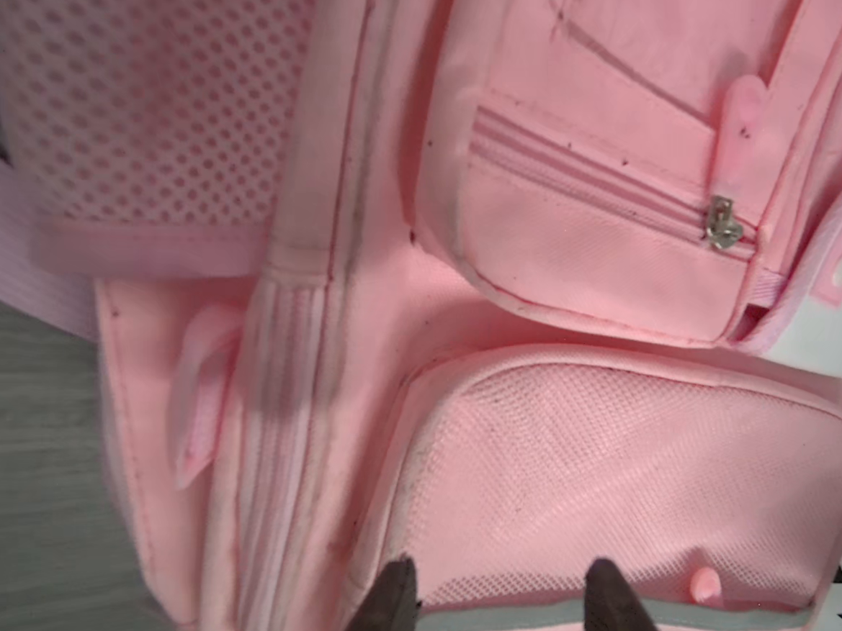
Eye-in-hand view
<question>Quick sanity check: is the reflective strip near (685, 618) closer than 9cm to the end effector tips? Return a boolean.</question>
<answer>false</answer>
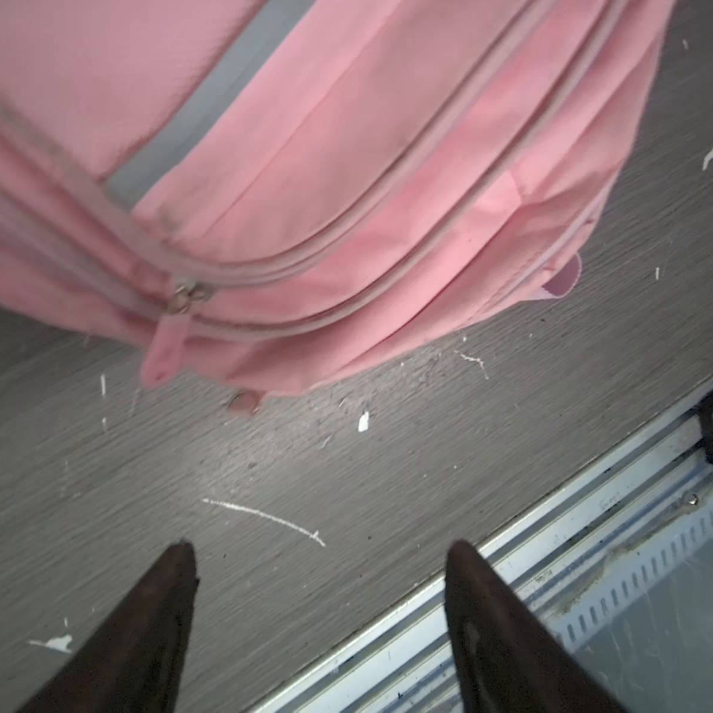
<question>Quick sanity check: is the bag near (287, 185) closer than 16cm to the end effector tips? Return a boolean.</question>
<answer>true</answer>
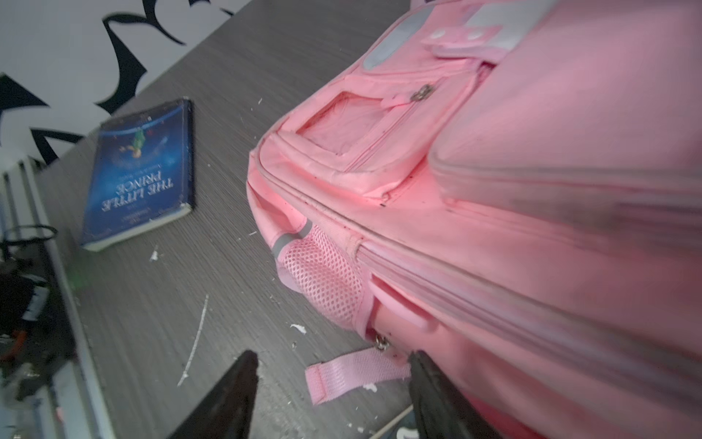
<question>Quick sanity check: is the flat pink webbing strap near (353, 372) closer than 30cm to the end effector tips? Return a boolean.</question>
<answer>true</answer>
